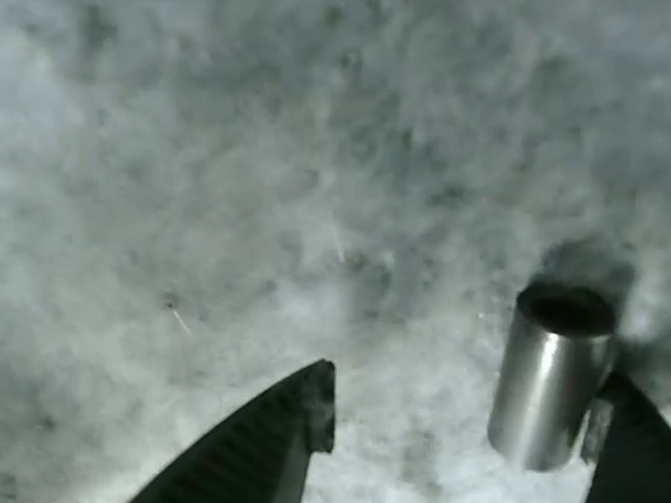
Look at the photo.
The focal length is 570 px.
Question: Depth reading at the upright sleeve at (547,379)? Use a full sentence.
Answer: The estimated depth of the upright sleeve at (547,379) from the camera is 0.101 m.

Question: The point at (17,262) — depth? Use a full sentence.
Answer: The range from the camera to the point at (17,262) is 0.135 m.

Question: I'm trying to tell which is farther from the camera, the point at (178,245) or the point at (163,384). Use a full sentence.
Answer: Between the point at (178,245) and the point at (163,384), the object deeper in the scene is the point at (163,384).

Question: Find the depth of the point at (634,187). Use a full sentence.
Answer: The point at (634,187) lies at roughly 0.095 m from the camera.

Question: What depth does the camera see the point at (422,428) at? Use a full sentence.
Answer: The depth at the point at (422,428) is 0.131 m.

Question: What's the distance from my viewpoint to the point at (616,212)? Use a full sentence.
Answer: Along the camera's viewing axis, the point at (616,212) is 0.097 m out.

Question: depth from camera for the point at (406,274)
Use a full sentence.
Answer: The point at (406,274) appears at a camera distance of 0.113 m.

Question: what's the real distance the upright sleeve at (547,379) to the point at (634,187)
Use a full sentence.
Answer: A straight line from the upright sleeve at (547,379) to the point at (634,187) would be 0.037 m long.

